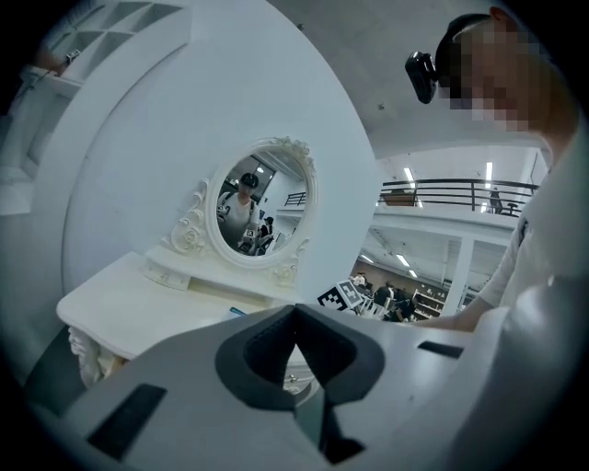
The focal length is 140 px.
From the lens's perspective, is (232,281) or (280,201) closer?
(232,281)

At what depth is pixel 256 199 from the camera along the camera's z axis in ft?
2.212

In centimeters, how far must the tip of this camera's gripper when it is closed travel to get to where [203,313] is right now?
46.4

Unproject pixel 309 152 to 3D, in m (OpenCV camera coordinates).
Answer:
(0.088, -0.458, 0.690)

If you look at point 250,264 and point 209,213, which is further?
point 250,264

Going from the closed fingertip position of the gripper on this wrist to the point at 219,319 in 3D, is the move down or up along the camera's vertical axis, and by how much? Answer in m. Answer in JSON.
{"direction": "down", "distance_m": 0.232}

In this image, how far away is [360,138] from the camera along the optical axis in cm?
95.6

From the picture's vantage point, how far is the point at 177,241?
477mm

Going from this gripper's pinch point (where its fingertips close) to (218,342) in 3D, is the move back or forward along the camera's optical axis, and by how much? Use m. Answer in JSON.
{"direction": "back", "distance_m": 0.057}

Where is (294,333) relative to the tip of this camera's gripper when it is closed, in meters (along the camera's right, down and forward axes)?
(-0.007, 0.026, -0.011)

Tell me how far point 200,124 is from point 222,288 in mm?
770

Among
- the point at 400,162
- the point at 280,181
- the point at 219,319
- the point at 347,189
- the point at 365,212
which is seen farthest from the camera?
the point at 400,162

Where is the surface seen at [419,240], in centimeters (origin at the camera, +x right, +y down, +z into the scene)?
(300.7, 11.4, 266.0)

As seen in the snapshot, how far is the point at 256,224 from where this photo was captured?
27.31 inches

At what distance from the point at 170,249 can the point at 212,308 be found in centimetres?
30.0

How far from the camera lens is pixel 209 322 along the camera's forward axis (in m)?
0.359

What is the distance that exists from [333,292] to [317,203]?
0.598m

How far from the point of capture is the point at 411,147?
9.334 ft

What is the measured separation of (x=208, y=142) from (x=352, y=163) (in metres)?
0.934

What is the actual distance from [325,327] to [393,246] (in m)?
4.746

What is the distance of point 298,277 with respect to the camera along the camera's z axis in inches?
32.43

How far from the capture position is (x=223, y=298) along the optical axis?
53.4 cm

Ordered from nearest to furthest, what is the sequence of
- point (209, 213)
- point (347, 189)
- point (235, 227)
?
1. point (209, 213)
2. point (235, 227)
3. point (347, 189)

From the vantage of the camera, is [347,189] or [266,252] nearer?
[266,252]

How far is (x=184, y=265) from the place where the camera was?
445 millimetres

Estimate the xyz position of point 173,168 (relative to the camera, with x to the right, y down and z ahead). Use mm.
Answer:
(-519, -291, 454)

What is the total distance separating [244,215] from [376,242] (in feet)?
13.695
